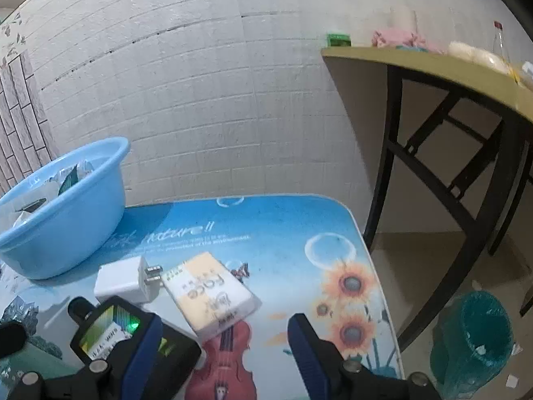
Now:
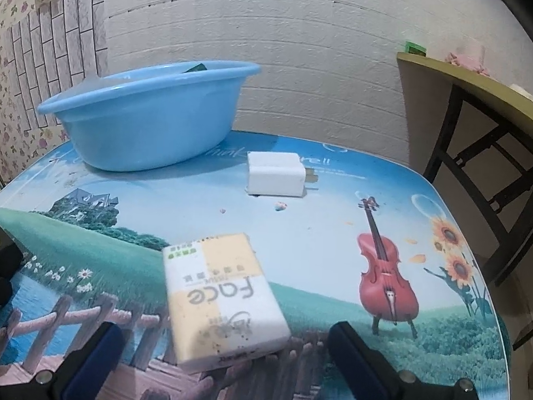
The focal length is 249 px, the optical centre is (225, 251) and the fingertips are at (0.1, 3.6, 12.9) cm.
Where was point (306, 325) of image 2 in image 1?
out of view
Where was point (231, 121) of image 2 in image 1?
[123, 204]
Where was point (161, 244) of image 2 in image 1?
[57, 351]
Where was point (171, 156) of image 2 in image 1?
[72, 260]
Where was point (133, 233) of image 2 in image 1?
[44, 341]
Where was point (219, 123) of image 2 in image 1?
[108, 215]
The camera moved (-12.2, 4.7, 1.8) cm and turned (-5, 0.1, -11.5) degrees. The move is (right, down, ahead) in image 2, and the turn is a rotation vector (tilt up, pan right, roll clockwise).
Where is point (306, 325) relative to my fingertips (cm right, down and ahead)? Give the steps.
Same point in image 1: out of view, so can't triangulate
Estimated depth ≈ 11.8 cm
Right of the camera ≈ 4.1 cm
Down from the camera ≈ 3.8 cm
Offset = (right, down, depth) - fingertips = (4.1, 3.8, 11.8) - (0.1, 3.6, 12.9) = (4.0, 0.2, -1.1) cm
If I closed now, would that point be between the fingertips? maybe
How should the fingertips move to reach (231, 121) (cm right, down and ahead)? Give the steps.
Same point in image 1: (123, 204)
Lens distortion: too large to triangulate
Estimated depth ≈ 24.4 cm
Right of the camera ≈ 0.6 cm
Down from the camera ≈ -14.1 cm
Offset = (right, down, depth) - fingertips = (0.6, -14.1, 24.4) - (0.1, 3.6, 12.9) = (0.5, -17.7, 11.5) cm
If I closed now, would that point be between the fingertips? no
